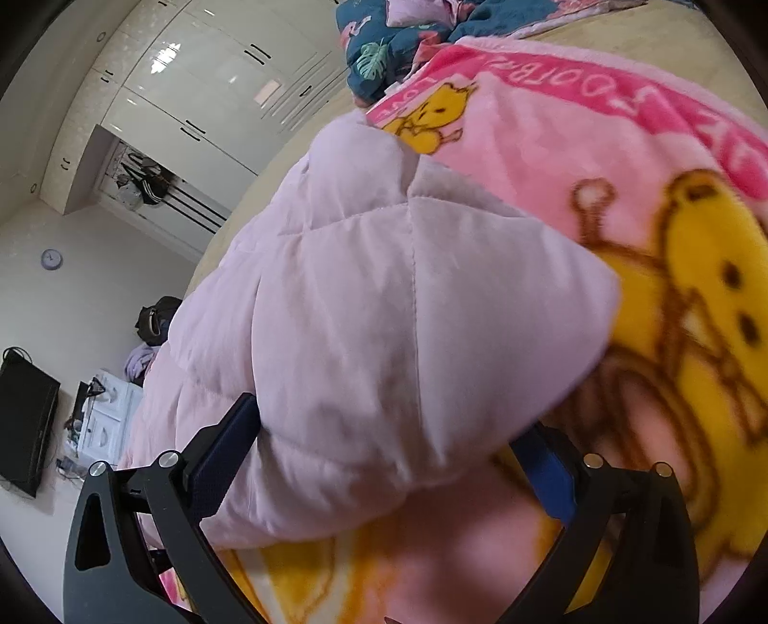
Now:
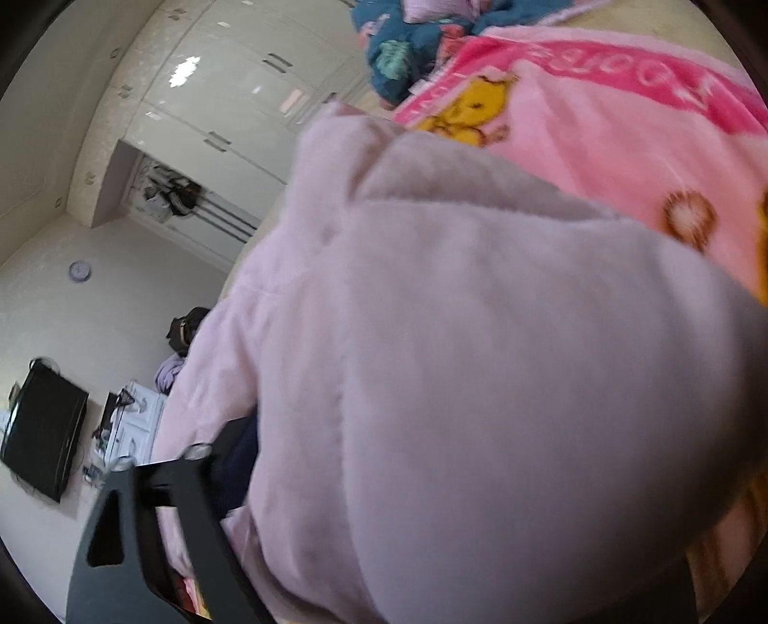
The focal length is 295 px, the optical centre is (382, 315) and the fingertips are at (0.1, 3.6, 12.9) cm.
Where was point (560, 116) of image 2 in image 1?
[506, 122]
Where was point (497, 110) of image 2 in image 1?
[457, 114]
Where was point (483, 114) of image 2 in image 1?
[444, 118]
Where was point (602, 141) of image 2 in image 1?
[536, 143]
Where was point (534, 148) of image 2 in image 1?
[479, 149]
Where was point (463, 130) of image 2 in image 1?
[426, 131]
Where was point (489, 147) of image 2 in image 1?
[444, 147]
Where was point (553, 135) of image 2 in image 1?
[497, 138]
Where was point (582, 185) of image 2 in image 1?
[511, 177]
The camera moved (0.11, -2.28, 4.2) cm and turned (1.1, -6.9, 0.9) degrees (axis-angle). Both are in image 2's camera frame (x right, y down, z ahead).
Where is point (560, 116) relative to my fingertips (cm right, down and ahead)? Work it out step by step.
Match in image 1: (506, 122)
Lens distortion: too large to triangulate
Estimated depth ≈ 14.3 cm
Right of the camera ≈ 12.5 cm
Down from the camera ≈ -13.9 cm
Offset = (right, down, depth) - fingertips = (12.5, -13.9, 14.3) - (0.1, 3.6, 12.9) = (12.4, -17.5, 1.4) cm
If I closed now, would that point be between the fingertips? no
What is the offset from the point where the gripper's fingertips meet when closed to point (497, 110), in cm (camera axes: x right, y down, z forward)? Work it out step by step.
Match in image 1: (457, 114)
Lens distortion: too large to triangulate
Estimated depth ≈ 21.0 cm
Right of the camera ≈ 10.7 cm
Down from the camera ≈ -19.1 cm
Offset = (right, down, depth) - fingertips = (10.7, -19.1, 21.0) - (0.1, 3.6, 12.9) = (10.6, -22.7, 8.1) cm
If I closed now, would that point be between the fingertips? no
